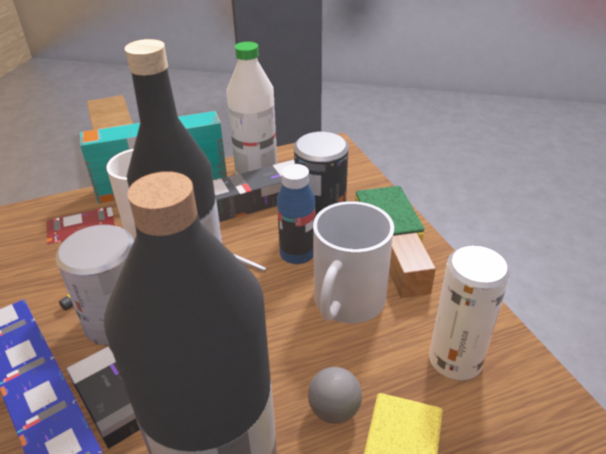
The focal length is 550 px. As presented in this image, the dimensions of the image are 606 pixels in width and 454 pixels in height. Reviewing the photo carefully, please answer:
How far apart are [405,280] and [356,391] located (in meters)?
0.16

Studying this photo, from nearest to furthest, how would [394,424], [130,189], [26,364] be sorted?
[130,189]
[394,424]
[26,364]

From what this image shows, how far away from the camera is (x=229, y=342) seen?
11.10 inches

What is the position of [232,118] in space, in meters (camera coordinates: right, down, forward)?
(-0.097, -0.149, 0.755)

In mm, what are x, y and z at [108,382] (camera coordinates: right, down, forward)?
(-181, 145, 513)

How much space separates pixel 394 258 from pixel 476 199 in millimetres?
1860

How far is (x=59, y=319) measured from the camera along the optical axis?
61.2 cm

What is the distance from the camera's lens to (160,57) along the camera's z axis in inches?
16.90

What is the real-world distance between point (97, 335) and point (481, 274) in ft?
1.26

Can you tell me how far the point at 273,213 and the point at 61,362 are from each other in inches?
12.68

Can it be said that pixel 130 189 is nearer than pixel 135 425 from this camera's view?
Yes

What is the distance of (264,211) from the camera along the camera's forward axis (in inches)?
30.00

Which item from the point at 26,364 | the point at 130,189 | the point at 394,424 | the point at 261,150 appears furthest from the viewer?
the point at 261,150

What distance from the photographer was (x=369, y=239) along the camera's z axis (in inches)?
24.45

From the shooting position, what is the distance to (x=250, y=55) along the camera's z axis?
0.70 meters

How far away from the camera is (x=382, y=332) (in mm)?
590

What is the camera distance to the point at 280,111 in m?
2.33

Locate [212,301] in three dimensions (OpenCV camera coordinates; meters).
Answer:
(-0.045, 0.037, 0.276)

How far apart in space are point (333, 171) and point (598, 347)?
4.854ft

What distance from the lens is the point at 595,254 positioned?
2.08 metres

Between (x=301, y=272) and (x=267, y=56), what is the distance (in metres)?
1.67

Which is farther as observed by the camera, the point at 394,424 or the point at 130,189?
the point at 394,424

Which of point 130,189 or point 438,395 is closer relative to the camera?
point 130,189
